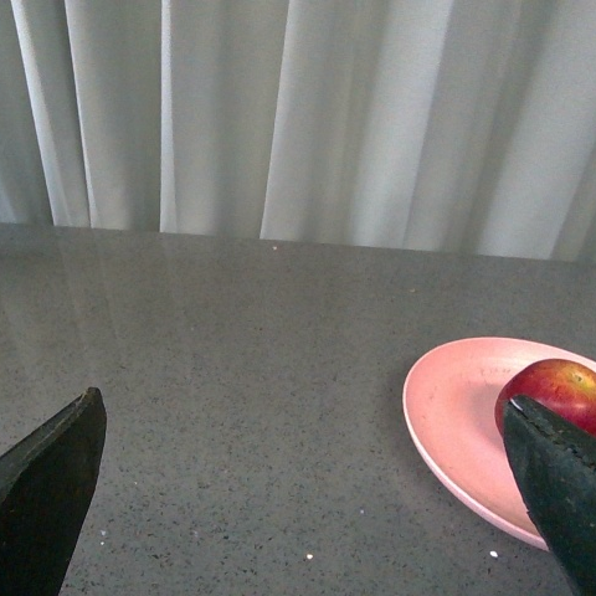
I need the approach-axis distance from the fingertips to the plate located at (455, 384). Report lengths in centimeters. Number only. 28.7
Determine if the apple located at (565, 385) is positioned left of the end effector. no
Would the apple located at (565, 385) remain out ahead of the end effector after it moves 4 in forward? yes
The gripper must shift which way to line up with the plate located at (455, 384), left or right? right
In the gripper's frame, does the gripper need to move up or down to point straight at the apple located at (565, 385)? down
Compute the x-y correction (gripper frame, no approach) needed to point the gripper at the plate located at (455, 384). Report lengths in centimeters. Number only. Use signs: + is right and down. [18.1, 22.7]
